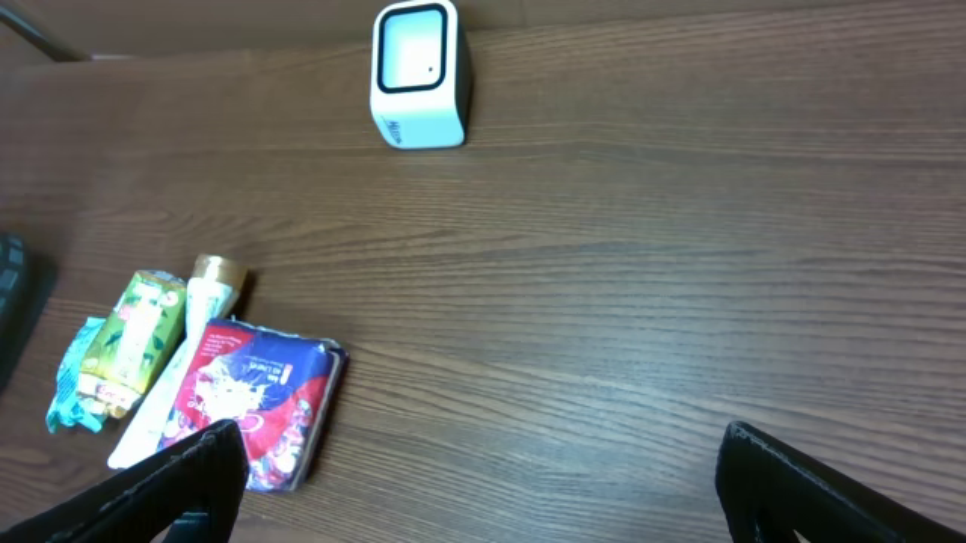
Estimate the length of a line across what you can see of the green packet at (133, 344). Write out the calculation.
True size ≈ 13.8 cm
Endpoints: (95, 405), (176, 278)
Size in the image = √((176 − 95)² + (405 − 278)²) = 151 px
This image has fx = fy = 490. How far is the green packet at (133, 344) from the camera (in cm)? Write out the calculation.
Depth = focal length × true size ÷ size in the image = 490 × 13.8 ÷ 151 = 44.8 cm
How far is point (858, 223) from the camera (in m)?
0.377
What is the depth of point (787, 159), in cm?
41.0
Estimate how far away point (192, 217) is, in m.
0.577
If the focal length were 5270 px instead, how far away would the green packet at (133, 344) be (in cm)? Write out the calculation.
Depth = focal length × true size ÷ size in the image = 5270 × 13.8 ÷ 151 = 481.6 cm
